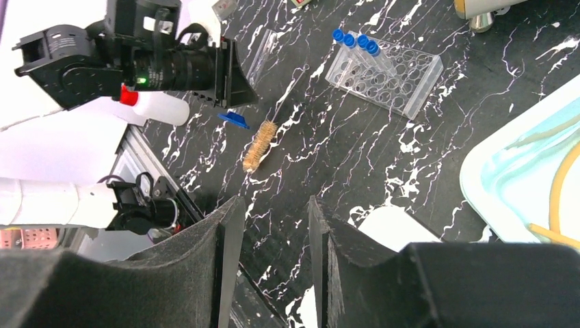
Prompt: Need depth of the spot at pixel (338, 292) from the camera. Measure in centimeters.
Response: 6.9 centimeters

Prompt: Which is the more faraway one, the spot at pixel (244, 52) or the spot at pixel (271, 307)?
Response: the spot at pixel (244, 52)

Prompt: The spot at pixel (54, 119) is how far from the camera? Measure in centimeters.
Response: 66.6 centimeters

Prompt: The spot at pixel (232, 130) to the spot at pixel (338, 292), how far? Measure in centimeters.
Response: 52.7 centimeters

Prompt: Along the viewing direction, how far away is the spot at pixel (454, 38)? Measure in centimeters.
Response: 36.8 centimeters

Prompt: Along the viewing direction, how far away is the spot at pixel (232, 130)? Measure in centimeters.
Response: 57.2 centimeters

Prompt: Say the depth of the spot at pixel (446, 28). Measure in centimeters.
Response: 37.5 centimeters

